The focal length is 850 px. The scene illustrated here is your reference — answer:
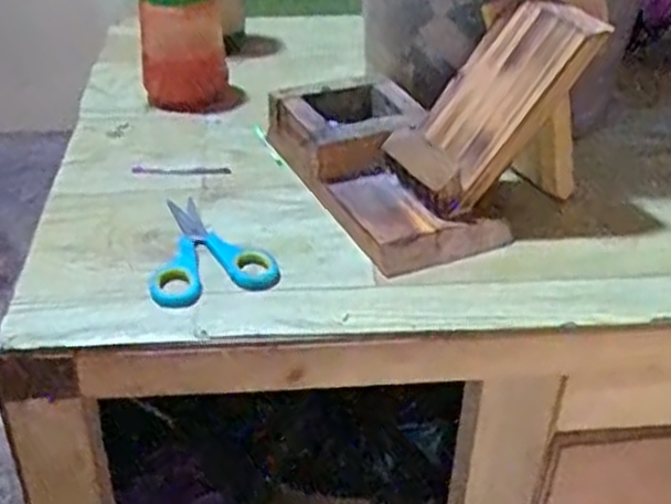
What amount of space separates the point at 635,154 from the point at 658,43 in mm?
206

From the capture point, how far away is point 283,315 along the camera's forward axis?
50.3 centimetres

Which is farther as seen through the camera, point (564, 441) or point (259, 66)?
point (259, 66)

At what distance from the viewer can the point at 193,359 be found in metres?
0.488

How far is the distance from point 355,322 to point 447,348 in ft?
0.190

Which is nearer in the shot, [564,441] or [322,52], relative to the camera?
[564,441]

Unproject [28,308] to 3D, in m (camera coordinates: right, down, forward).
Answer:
(-0.184, 0.034, 0.507)

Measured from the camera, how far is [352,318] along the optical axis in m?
0.505

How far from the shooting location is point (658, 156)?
70.5cm

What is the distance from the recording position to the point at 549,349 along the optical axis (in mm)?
511

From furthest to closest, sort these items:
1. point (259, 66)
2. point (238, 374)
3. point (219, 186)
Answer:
1. point (259, 66)
2. point (219, 186)
3. point (238, 374)

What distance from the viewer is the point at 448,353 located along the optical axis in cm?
51.0

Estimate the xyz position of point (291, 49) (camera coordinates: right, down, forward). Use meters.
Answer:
(-0.045, -0.208, 0.872)

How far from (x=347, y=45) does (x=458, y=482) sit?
492mm

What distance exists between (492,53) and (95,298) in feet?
1.026

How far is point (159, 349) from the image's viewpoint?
0.486m

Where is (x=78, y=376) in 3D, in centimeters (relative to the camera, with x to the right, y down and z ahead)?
(-14.9, 7.2, 49.1)

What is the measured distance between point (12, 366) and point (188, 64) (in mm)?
368

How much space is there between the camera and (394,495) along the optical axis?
2.539 feet

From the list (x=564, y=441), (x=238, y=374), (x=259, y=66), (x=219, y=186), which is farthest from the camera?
(x=259, y=66)

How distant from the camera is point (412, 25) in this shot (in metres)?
0.677

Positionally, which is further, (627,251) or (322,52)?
(322,52)

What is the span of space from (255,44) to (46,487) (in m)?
0.506
